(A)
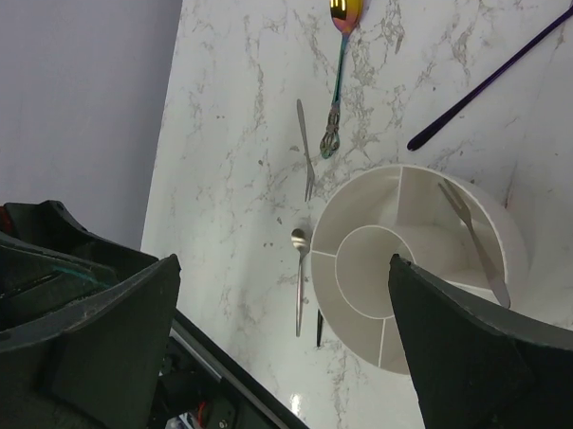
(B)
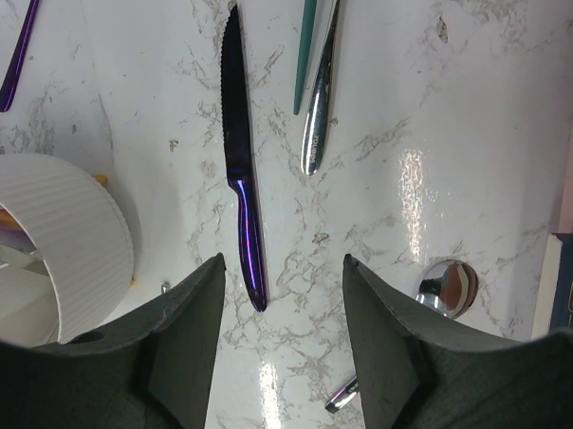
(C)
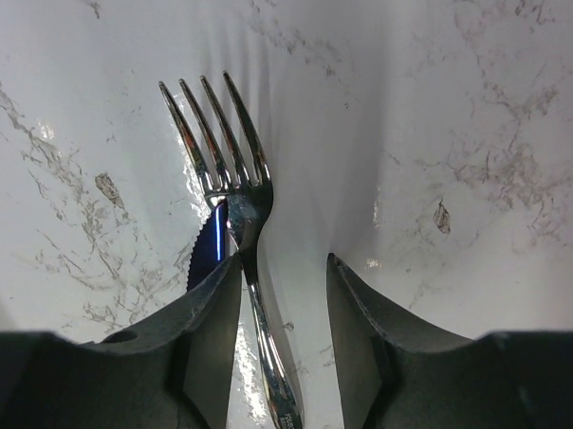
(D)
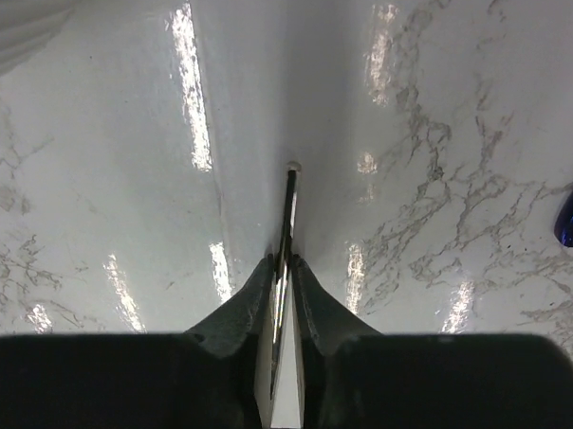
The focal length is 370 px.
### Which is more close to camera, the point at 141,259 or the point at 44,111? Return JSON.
{"value": "point at 44,111"}

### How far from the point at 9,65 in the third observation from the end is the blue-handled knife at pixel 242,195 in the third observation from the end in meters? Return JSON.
{"value_m": 0.207}

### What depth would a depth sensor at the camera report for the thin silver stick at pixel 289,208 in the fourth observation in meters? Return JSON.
{"value_m": 0.135}

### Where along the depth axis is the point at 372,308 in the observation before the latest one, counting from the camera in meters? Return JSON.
{"value_m": 0.093}

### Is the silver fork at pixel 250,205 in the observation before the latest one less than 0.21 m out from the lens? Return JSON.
{"value": true}

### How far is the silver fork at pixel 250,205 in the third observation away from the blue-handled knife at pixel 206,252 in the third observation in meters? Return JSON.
{"value_m": 0.028}

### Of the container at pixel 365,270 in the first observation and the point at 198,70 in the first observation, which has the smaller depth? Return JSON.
{"value": "container at pixel 365,270 in the first observation"}

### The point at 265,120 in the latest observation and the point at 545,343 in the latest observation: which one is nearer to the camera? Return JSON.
{"value": "point at 545,343 in the latest observation"}

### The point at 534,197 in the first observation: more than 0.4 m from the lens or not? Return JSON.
{"value": false}

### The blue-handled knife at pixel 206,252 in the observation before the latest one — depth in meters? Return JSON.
{"value_m": 0.150}

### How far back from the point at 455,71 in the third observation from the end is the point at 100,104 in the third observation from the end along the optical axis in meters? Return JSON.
{"value_m": 0.057}

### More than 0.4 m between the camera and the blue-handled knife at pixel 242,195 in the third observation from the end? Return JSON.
{"value": false}

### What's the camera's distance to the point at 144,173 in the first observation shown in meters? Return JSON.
{"value_m": 0.754}

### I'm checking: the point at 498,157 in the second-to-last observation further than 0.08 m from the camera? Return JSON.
{"value": true}

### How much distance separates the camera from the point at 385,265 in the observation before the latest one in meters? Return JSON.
{"value_m": 0.151}

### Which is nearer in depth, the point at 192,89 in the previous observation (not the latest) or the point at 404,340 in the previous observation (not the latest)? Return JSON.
{"value": "point at 404,340 in the previous observation (not the latest)"}

